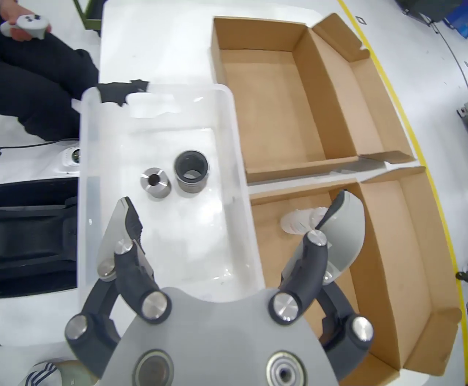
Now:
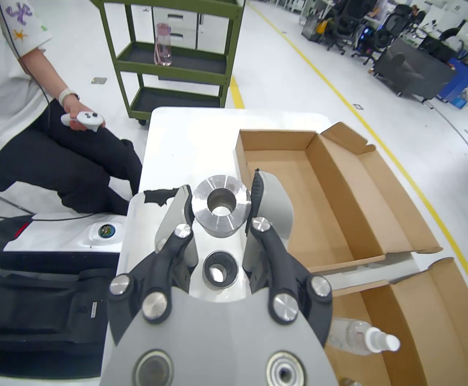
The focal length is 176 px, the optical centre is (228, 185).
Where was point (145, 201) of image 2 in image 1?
[102, 100]
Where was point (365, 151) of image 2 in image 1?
[359, 57]
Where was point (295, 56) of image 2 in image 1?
out of view
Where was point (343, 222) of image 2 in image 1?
[323, 129]
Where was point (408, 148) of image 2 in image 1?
[405, 74]
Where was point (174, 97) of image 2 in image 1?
out of view
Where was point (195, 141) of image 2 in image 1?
[159, 39]
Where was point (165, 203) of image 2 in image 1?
[125, 102]
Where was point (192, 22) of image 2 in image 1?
out of view
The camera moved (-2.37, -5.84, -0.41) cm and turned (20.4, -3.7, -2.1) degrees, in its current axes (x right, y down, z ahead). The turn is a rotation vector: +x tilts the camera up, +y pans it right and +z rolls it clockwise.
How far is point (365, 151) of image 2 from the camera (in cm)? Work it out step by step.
In image 1: (359, 57)
Lens distortion: too large to triangulate
Depth by eye ~ 52.0 cm
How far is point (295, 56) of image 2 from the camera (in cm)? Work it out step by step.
In image 1: out of view, so can't triangulate
Depth by eye ~ 249.0 cm
